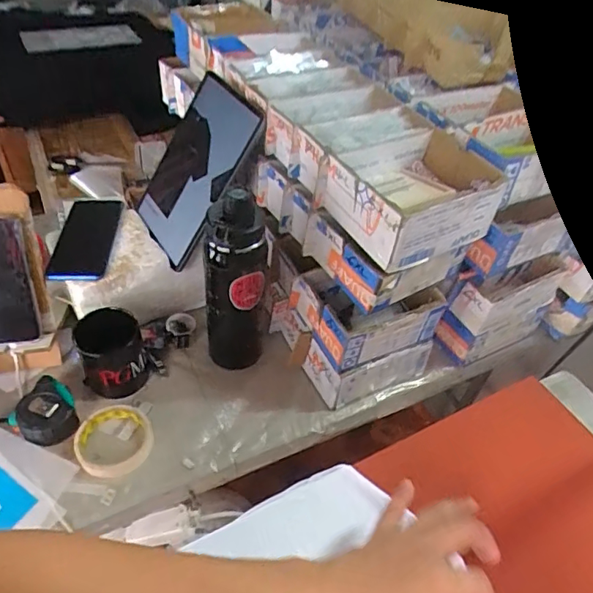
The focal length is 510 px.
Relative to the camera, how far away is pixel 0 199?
0.655 metres

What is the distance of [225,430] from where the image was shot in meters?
0.683

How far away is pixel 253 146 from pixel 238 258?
176 millimetres

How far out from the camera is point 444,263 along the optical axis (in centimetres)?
64.7

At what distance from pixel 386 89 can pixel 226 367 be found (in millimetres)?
462

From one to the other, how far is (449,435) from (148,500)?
368 mm

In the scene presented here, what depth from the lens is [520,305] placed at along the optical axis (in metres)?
0.736

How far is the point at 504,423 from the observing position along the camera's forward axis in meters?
0.558

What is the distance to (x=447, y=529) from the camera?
0.377 meters

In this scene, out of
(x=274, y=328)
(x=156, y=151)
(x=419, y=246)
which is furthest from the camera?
(x=156, y=151)

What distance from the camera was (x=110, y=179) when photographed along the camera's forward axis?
119.6cm

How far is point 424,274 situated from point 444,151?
15.9cm

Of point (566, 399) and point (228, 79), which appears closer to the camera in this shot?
point (566, 399)

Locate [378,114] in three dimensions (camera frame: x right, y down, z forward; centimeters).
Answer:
(10.8, -23.8, 67.2)

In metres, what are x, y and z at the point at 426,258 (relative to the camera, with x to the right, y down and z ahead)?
(0.148, -0.044, 0.586)

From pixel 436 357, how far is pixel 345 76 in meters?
0.459

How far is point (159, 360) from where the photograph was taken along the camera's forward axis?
75.9 cm

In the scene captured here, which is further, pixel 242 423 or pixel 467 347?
pixel 467 347

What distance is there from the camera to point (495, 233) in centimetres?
65.6

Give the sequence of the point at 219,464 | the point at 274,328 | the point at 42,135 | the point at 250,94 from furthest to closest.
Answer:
1. the point at 42,135
2. the point at 274,328
3. the point at 250,94
4. the point at 219,464

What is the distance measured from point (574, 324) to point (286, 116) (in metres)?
0.551

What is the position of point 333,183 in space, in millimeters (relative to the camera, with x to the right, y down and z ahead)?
(43, -132, 601)

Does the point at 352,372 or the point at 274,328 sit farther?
the point at 274,328
